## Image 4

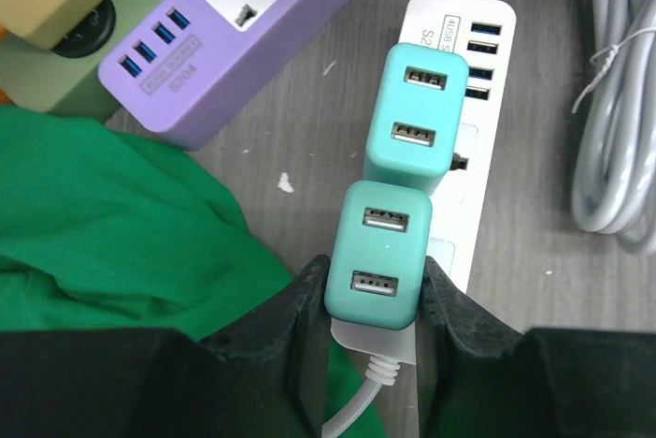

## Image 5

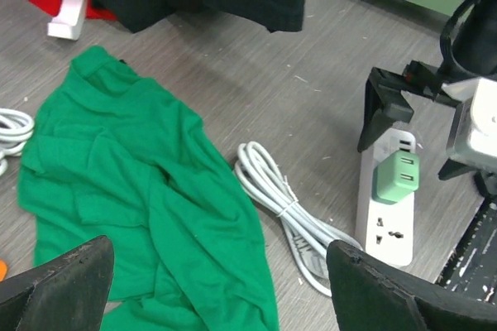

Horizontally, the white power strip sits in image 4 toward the right.
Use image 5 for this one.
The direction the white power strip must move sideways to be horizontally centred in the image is left.
